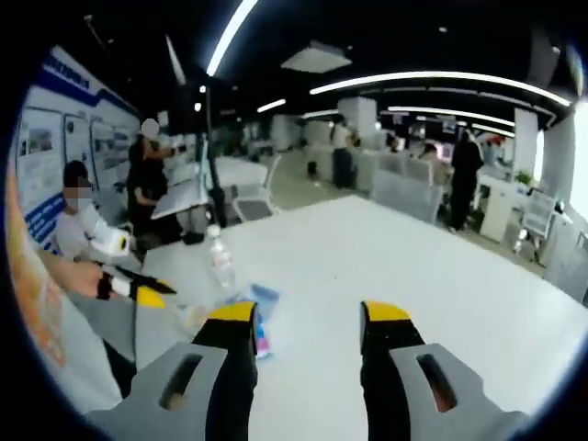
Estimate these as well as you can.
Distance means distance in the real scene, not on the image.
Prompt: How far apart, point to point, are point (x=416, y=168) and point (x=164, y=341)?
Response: Somewhere around 108.6 inches.

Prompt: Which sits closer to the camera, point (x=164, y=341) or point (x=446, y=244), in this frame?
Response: Point (x=164, y=341) sits closer.

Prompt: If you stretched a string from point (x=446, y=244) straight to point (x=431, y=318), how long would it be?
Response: I get 16.1 inches.

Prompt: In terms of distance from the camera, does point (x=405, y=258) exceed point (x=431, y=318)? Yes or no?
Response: Yes.

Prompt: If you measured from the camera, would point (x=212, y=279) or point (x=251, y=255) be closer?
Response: point (x=212, y=279)

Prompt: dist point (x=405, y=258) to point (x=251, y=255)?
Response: It comes to 21.0 inches.

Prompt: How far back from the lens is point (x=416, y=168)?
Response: Estimated at 86.3 inches.

